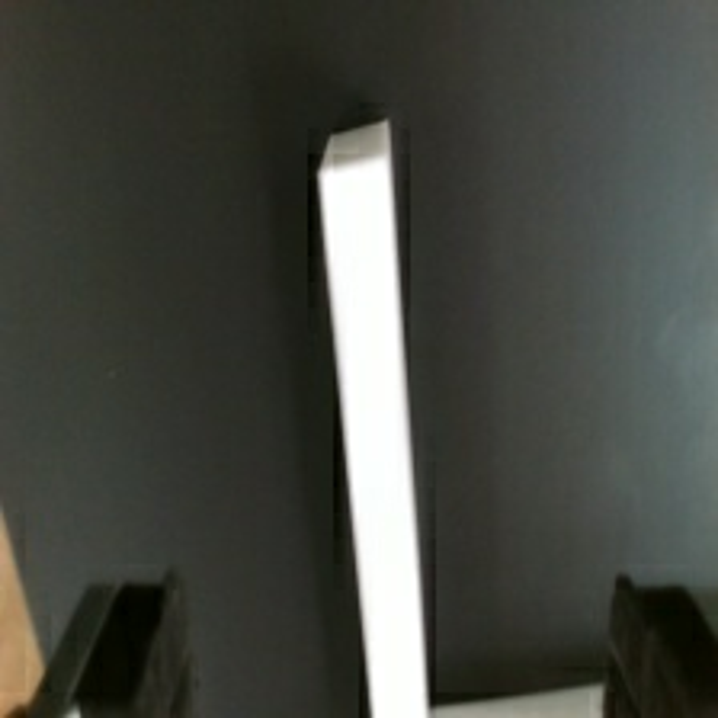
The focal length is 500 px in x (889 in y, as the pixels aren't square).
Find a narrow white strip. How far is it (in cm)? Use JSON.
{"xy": [354, 174], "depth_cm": 15.1}
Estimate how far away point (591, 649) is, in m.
0.22
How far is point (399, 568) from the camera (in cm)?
18.1
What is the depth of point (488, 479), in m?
0.21
